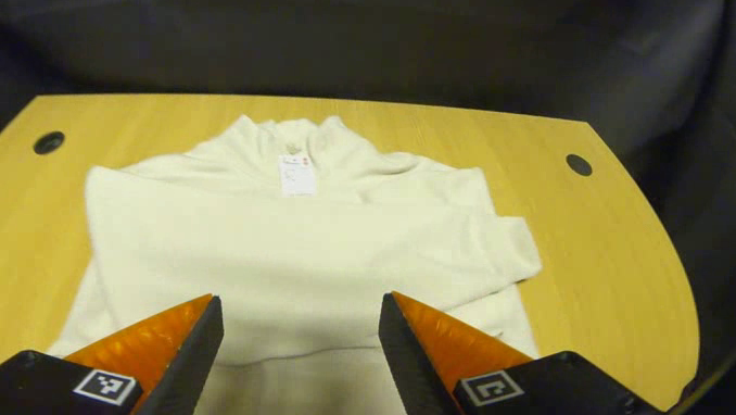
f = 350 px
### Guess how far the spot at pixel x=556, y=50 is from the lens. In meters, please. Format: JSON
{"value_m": 0.420}

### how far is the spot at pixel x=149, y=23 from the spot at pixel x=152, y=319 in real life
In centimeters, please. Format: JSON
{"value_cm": 43.0}

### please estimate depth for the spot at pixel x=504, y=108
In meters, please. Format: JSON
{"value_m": 0.520}

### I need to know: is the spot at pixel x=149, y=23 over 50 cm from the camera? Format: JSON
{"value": false}

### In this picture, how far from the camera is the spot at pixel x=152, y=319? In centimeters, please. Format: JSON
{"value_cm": 10.7}

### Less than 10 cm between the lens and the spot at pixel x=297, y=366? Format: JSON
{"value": false}

